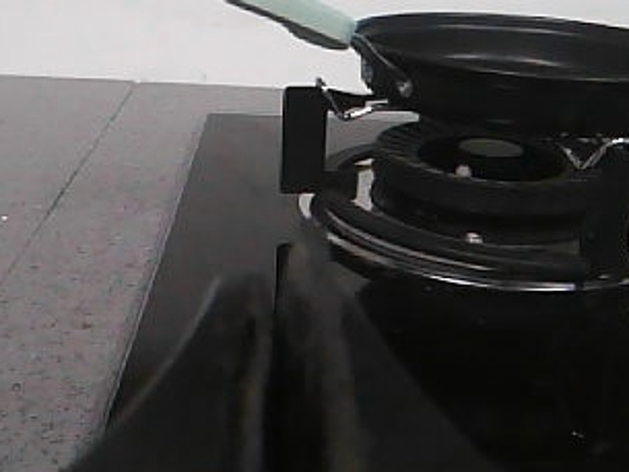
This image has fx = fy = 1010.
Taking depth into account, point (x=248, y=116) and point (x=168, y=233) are 21 cm apart.
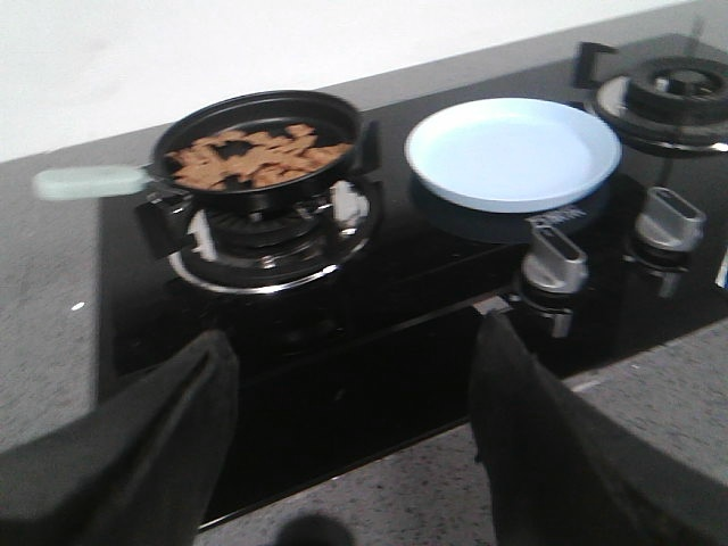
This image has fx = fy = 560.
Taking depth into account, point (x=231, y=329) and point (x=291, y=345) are 5 cm apart.
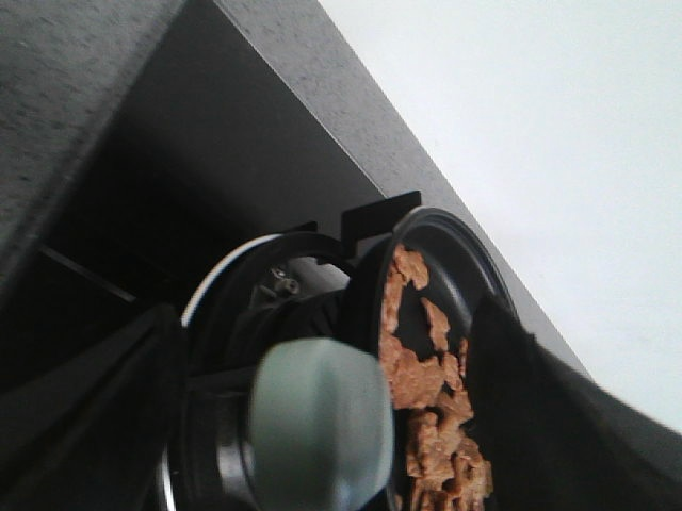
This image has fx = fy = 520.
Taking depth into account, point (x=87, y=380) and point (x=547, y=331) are 68 cm apart.
